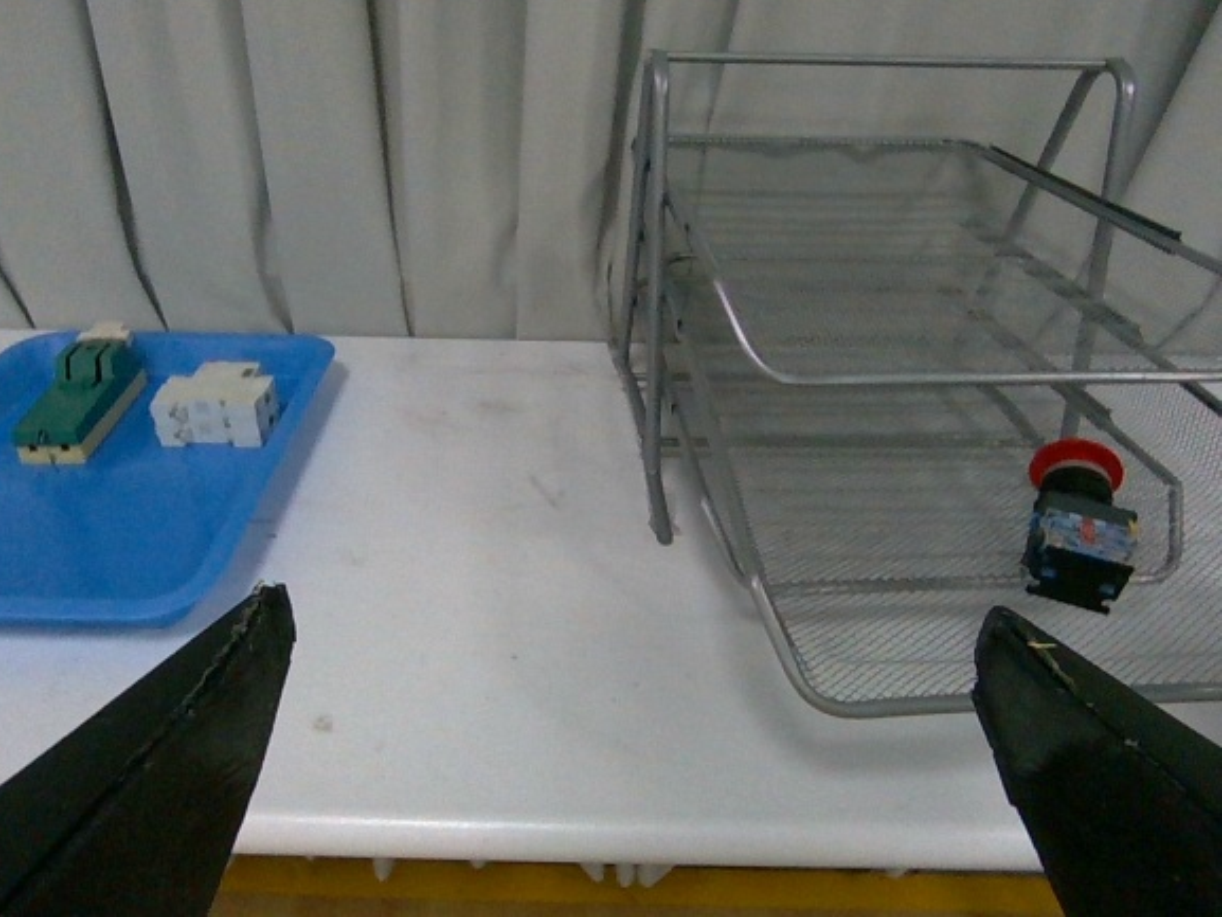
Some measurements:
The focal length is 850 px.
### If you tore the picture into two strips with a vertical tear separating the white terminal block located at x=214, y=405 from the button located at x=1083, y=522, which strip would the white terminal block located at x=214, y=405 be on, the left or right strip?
left

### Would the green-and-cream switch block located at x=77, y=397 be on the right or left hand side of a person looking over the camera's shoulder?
left

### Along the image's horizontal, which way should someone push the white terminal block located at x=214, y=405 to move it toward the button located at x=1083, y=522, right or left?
right

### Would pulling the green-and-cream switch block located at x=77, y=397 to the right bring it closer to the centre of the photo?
yes

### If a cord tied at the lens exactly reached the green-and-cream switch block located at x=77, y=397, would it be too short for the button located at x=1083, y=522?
no

